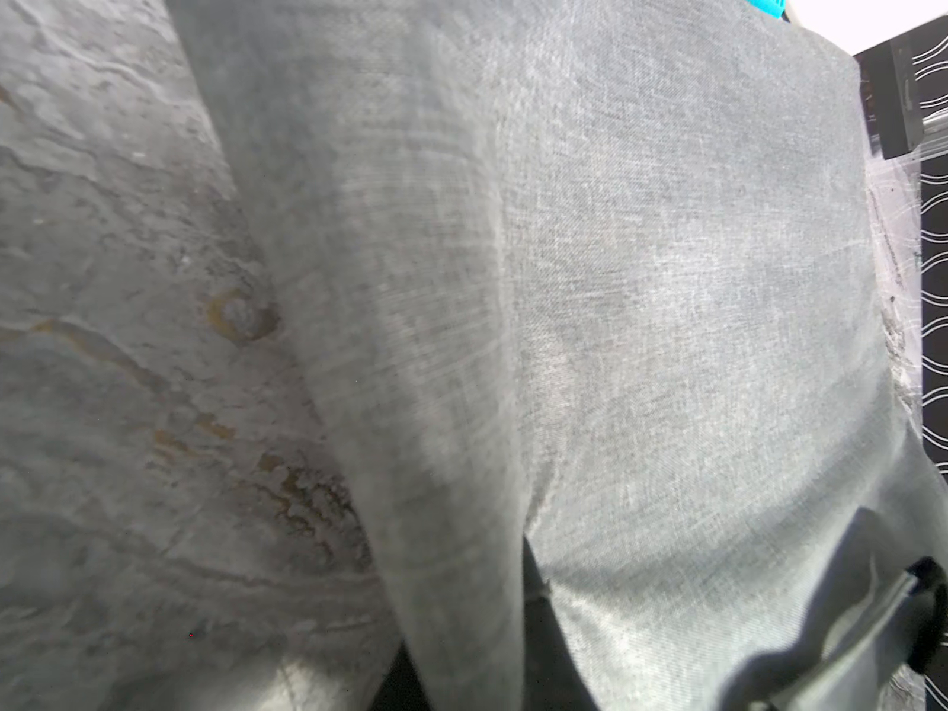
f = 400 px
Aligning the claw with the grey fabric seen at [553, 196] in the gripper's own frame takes 1 cm right and 7 cm up.
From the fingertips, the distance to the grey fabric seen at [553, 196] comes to 8 cm.
